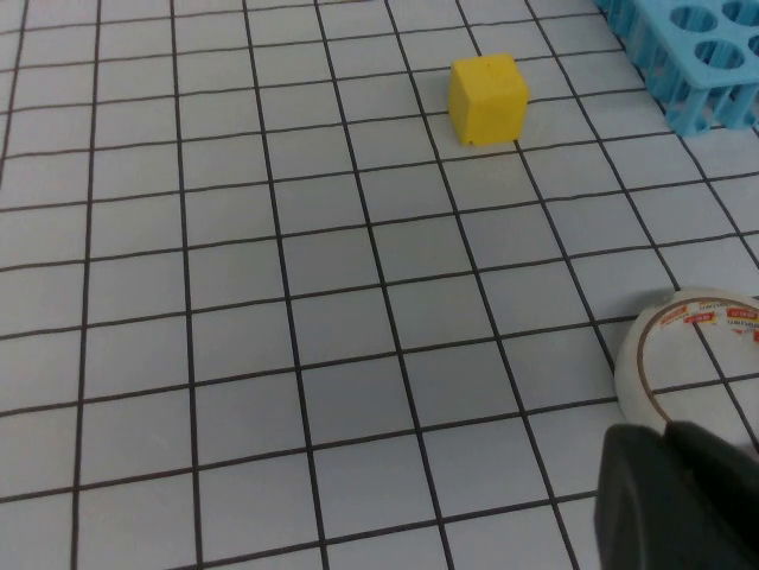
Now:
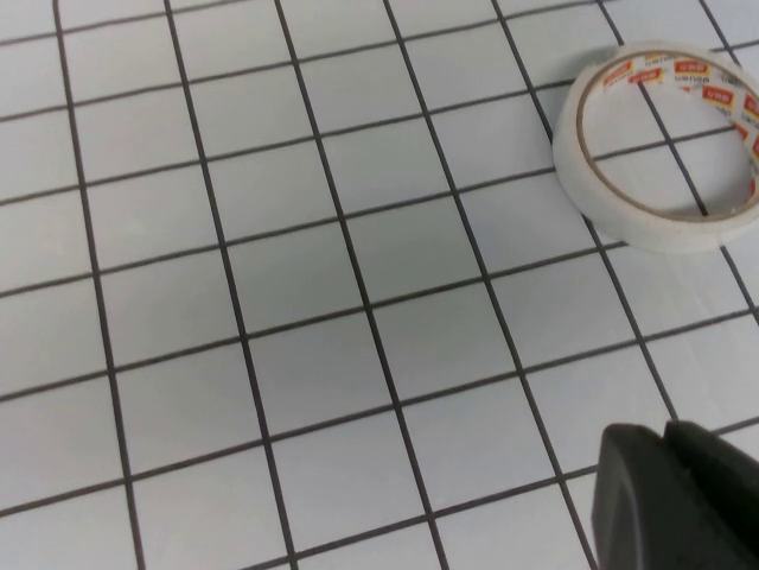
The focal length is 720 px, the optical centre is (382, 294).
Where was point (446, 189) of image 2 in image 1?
[515, 408]
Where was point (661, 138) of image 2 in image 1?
[716, 377]
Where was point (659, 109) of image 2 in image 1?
[714, 349]
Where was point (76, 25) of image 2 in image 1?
[202, 244]
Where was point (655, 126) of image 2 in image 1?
[710, 365]
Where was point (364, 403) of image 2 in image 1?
out of view
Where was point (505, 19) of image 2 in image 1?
[570, 258]
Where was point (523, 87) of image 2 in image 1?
[586, 320]
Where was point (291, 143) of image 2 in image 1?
[376, 356]
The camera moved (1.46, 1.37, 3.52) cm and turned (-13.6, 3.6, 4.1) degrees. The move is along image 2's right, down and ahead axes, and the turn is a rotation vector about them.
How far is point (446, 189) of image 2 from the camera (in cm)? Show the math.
Match in image 1: (515, 408)
Lens distortion: small
Corrected for the turn = (515, 408) rotated by (13.6, -3.6, -4.1) degrees = (469, 228)
Shift in y = 228 - 189 = 39 px
Pixels from centre = 228 - 294 = -66 px
Depth = (focal length * move down - pixels from centre * move ahead) / shift = (720 * 1.37 - (-66) * 3.52) / 39 = (986.4 - (-232.32)) / 39 = 1218.72 / 39 = 31.2 cm
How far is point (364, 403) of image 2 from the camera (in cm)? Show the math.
Match in image 1: out of view, so can't triangulate
Depth: about 27.7 cm
